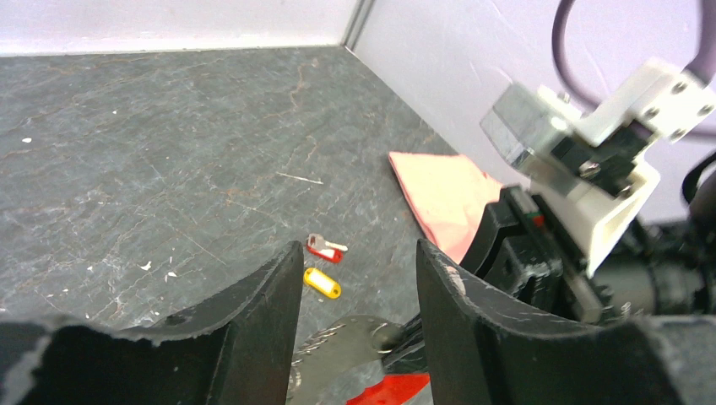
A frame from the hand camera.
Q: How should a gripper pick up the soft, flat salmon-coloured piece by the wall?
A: Pinch it gently by an edge or corner and lift it slowly.
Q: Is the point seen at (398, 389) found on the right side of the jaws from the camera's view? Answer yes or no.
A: Yes
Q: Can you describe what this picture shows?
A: Two black gripper fingers reach over a dark grey veined surface with white walls, where a salmon-coloured flat piece and small red and yellow items lie.
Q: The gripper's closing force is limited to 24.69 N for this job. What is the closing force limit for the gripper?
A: The closing force limit is 24.69 N.
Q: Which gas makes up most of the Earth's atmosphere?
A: Nitrogen makes up most of the Earth's atmosphere.
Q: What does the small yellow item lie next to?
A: A small red item with a silvery part
